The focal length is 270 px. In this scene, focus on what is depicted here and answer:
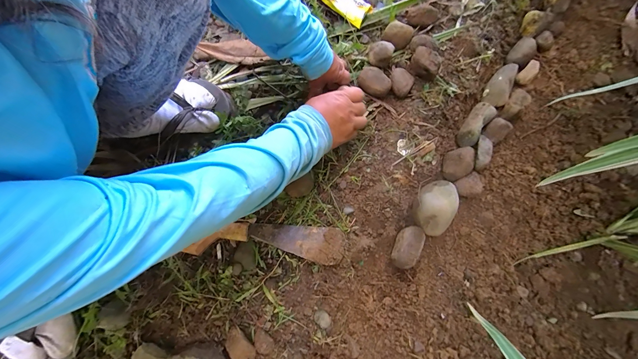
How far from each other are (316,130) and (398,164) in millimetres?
189

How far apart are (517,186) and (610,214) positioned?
15.1 cm

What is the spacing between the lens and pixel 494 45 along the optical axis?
526 millimetres

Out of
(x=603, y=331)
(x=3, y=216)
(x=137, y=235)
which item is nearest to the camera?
(x=3, y=216)

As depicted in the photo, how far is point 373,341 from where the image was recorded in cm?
44.1

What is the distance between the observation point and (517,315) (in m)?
0.448

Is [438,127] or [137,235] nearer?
[137,235]

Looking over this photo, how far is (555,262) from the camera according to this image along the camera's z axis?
0.469m

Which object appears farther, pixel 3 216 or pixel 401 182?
pixel 401 182

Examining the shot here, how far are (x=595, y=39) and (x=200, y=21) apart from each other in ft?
2.272

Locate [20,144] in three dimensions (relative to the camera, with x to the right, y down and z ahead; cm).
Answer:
(-18.9, -2.2, 17.1)

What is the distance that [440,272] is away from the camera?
0.463 meters

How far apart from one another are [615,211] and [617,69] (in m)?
0.262

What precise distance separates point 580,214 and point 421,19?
0.459m

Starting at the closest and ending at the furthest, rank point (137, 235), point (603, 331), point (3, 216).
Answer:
point (3, 216) → point (137, 235) → point (603, 331)

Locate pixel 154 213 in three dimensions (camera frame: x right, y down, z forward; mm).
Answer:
(-126, 26, 206)

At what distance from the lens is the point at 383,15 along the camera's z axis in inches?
20.88

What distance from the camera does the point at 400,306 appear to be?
456 millimetres

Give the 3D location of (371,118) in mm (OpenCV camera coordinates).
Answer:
(98, -115, 505)

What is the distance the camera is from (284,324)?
43.4cm

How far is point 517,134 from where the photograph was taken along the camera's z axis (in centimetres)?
51.2

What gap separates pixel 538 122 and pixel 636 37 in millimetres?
220
